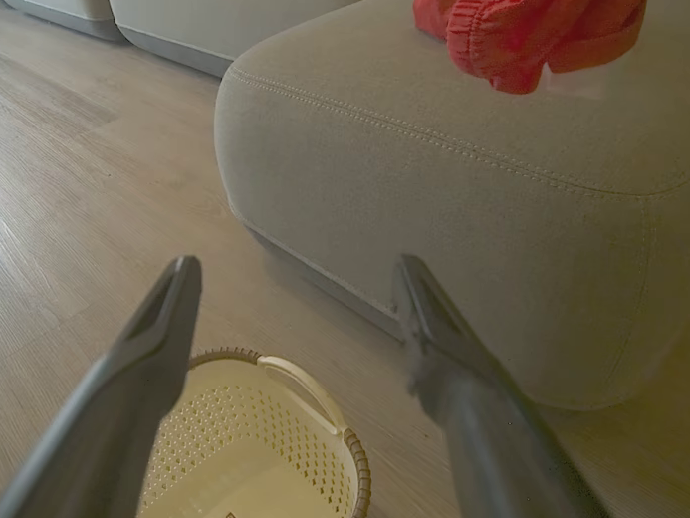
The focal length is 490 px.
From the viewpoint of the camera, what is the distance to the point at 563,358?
0.44 meters

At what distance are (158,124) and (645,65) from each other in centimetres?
107.2

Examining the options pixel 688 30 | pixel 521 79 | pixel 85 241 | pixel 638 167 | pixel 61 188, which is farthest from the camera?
pixel 61 188

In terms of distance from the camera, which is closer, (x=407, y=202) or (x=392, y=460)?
(x=407, y=202)

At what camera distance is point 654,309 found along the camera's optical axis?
405 mm

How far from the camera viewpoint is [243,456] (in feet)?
1.85

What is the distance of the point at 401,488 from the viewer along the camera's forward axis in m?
0.55

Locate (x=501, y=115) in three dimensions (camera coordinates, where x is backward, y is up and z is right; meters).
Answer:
(-0.419, 0.124, 0.134)

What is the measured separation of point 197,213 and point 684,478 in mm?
810

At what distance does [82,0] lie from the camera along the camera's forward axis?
1533mm

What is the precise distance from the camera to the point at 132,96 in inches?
52.03

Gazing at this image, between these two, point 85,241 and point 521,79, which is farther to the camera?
point 85,241

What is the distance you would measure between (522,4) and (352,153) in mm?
286

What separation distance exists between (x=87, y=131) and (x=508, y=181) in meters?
1.14

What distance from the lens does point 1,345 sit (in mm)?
699

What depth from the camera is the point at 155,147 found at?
1104 mm

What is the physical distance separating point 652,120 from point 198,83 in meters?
1.26

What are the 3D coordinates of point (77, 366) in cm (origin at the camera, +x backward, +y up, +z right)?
(-66.9, -15.0, -37.3)

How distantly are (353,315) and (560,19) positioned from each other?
22.12 inches

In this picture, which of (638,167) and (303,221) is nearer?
(638,167)

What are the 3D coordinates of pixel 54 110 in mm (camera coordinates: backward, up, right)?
(-1285, 417, -820)

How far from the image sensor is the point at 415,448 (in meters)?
0.59

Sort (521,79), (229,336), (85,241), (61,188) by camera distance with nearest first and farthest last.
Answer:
(521,79) → (229,336) → (85,241) → (61,188)
